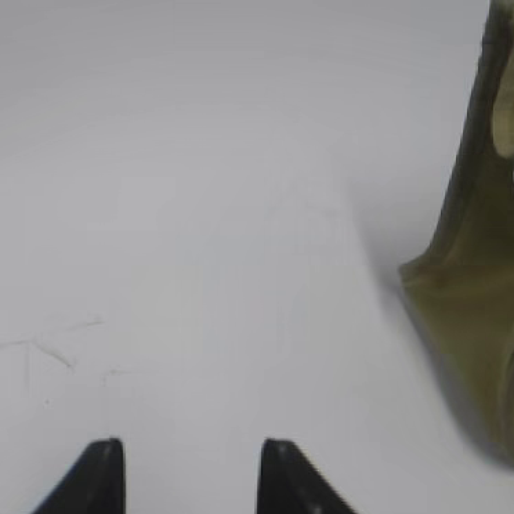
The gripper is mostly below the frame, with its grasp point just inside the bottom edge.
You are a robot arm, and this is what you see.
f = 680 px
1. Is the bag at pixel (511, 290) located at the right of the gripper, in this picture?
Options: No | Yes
Yes
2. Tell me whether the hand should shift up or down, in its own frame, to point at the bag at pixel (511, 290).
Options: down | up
down
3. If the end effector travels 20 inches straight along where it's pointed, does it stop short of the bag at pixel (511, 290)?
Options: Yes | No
No
